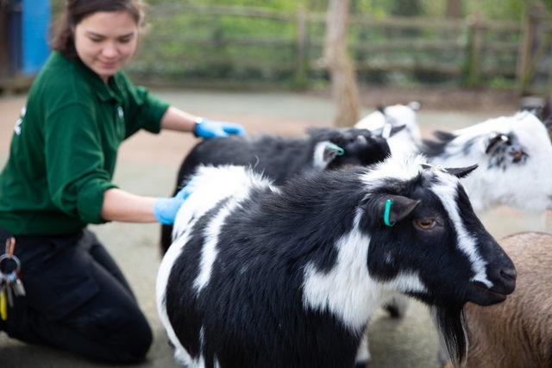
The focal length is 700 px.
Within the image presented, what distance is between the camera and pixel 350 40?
16719 mm

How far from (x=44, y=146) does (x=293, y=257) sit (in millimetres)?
1691

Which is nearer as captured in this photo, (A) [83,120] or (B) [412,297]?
(B) [412,297]

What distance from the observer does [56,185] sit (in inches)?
131

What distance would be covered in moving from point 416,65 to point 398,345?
43.2 ft

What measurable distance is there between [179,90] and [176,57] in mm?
1042

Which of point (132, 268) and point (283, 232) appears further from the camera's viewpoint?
point (132, 268)

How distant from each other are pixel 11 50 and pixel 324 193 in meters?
12.6

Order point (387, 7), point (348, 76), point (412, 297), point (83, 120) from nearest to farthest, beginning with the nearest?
point (412, 297) < point (83, 120) < point (348, 76) < point (387, 7)

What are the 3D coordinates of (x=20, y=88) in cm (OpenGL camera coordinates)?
(-506, 189, -1379)

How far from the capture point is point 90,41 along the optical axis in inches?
139

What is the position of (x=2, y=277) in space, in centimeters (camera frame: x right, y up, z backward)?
(-139, -48, -353)

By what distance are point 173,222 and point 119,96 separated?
1.02 metres

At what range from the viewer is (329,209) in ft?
8.23

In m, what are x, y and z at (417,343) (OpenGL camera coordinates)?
(0.83, -0.93, -4.08)

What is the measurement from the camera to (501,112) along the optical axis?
13.2 m

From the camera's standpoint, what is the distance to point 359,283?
2.48 meters

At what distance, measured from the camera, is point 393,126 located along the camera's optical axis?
430 centimetres

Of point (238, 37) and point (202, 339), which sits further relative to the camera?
point (238, 37)

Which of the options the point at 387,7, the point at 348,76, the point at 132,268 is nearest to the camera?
the point at 132,268

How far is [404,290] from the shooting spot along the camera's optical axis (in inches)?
97.5

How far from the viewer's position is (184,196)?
331 centimetres

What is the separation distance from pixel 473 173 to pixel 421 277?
1.45m
